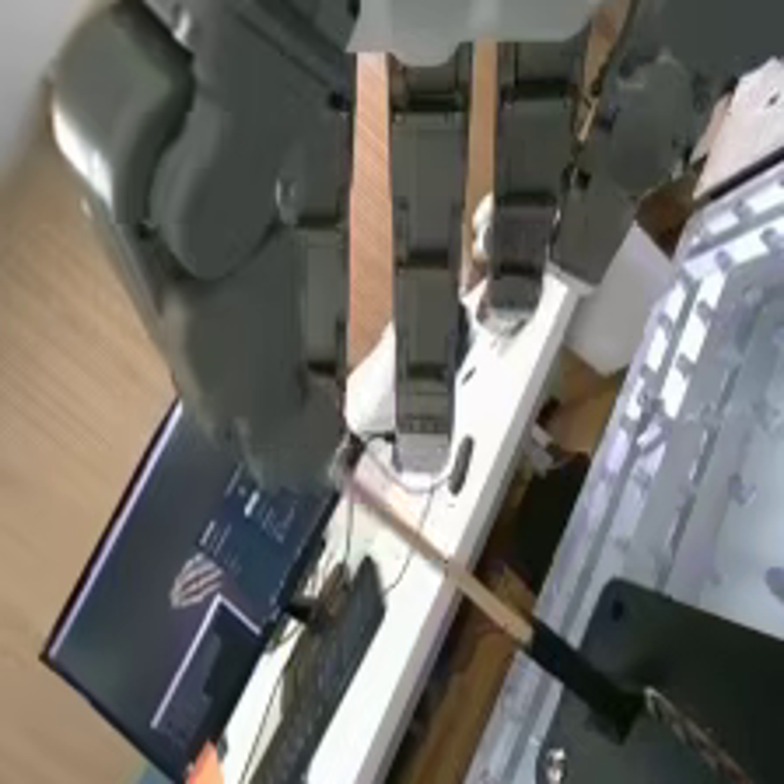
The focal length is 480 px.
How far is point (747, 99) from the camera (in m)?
0.299
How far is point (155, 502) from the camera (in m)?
0.854
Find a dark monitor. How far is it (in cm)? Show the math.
Pixel: (194, 572)
Edges: (95, 550), (268, 641)
Span in pixels = sqrt((268 - 95)^2 + (641 - 550)^2) = 195 px
True span: about 33.2 cm
Depth = focal length * true span / span in pixels = 480 * 33.2 / 195 = 81.7 cm
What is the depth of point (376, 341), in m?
2.561
